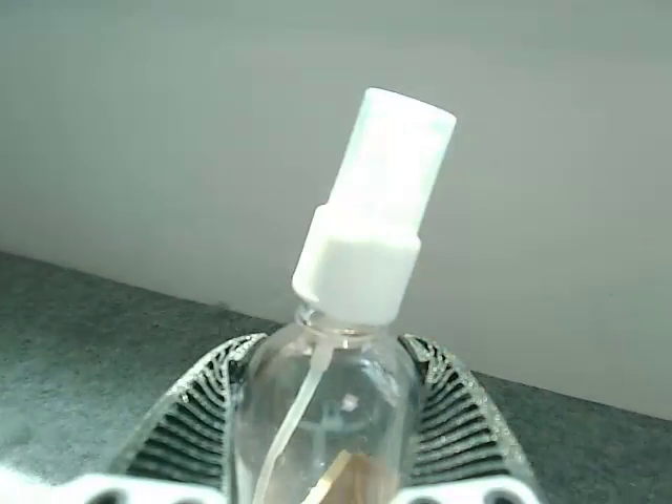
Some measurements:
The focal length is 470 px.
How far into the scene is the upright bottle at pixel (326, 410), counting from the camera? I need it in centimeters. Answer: 9.7 cm
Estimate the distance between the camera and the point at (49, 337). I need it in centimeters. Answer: 32.3 cm
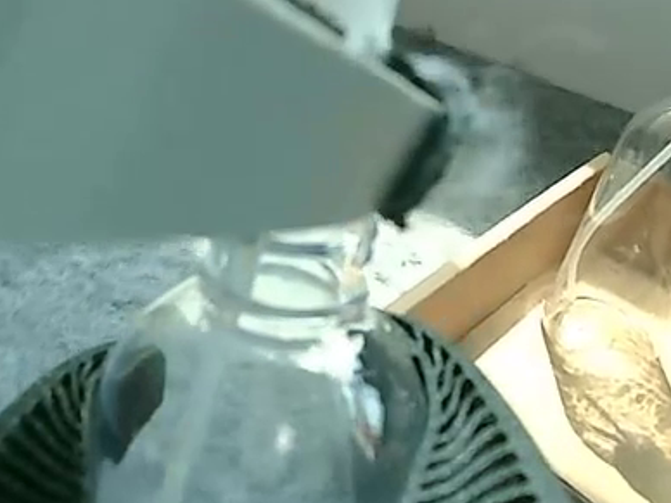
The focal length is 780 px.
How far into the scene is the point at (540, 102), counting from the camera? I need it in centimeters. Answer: 43.5 cm
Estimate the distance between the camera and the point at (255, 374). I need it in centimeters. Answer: 10.2 cm
